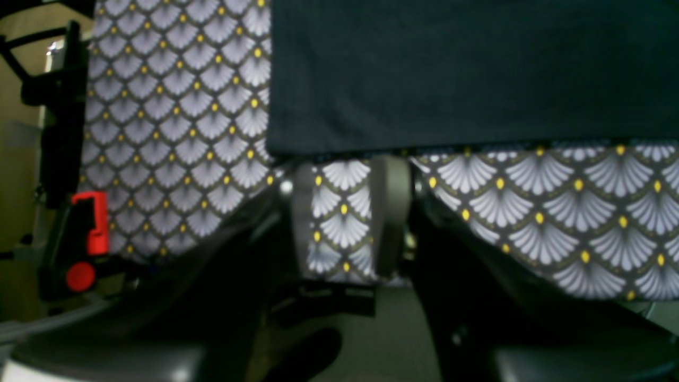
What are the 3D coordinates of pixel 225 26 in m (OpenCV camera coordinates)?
(-0.098, -0.137, 0.235)

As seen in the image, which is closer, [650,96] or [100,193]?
[650,96]

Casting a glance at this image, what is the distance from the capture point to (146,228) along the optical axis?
24.7cm

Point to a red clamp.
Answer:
(88, 223)

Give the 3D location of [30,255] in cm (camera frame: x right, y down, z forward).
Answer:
(-141.0, 28.0, 126.4)

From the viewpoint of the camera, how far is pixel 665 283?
147 millimetres

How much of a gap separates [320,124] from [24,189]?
218.8cm

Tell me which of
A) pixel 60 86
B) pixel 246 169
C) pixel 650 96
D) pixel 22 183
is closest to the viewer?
pixel 650 96

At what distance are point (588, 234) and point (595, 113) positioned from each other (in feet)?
0.223

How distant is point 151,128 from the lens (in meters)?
0.252

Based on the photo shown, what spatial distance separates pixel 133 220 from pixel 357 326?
2.826 ft

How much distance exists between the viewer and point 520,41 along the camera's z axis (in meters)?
0.173

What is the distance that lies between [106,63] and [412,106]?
291mm

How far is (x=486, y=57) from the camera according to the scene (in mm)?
178

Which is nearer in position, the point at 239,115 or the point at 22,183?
the point at 239,115

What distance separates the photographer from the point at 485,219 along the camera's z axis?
172 mm

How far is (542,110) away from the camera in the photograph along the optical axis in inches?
6.58

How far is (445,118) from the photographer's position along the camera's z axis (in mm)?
182
